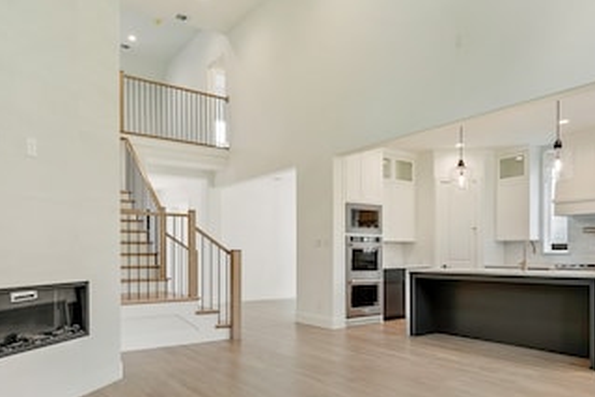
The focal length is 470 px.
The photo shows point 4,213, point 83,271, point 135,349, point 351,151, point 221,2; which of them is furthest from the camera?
point 221,2

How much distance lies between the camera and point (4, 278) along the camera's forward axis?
316cm

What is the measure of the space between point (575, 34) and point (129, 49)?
10968 mm

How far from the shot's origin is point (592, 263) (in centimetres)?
682

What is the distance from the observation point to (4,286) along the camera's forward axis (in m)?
3.14

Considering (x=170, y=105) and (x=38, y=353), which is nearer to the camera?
(x=38, y=353)

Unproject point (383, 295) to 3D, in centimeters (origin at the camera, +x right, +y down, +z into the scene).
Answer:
(140, 159, 737)

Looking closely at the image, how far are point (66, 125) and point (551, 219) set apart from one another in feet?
22.9

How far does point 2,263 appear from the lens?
3.16 m

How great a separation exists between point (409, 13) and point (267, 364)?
14.3 feet

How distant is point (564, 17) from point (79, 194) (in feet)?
14.1

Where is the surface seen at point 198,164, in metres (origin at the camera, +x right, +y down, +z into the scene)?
(-1.83, -0.56, 9.44)

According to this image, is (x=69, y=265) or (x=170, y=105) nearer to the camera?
(x=69, y=265)

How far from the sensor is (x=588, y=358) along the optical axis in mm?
4397

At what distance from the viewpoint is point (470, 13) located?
5.06m

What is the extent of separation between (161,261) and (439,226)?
4.62m

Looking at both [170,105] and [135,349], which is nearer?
[135,349]

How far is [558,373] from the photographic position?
3823 millimetres

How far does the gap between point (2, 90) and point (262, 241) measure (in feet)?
25.9

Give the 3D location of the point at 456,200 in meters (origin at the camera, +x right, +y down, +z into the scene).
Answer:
(2.78, 0.08, 8.08)

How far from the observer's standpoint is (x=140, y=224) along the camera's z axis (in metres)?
7.11

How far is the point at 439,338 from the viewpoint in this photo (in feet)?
18.4

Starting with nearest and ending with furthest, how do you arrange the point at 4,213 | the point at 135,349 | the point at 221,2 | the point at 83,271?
the point at 4,213
the point at 83,271
the point at 135,349
the point at 221,2
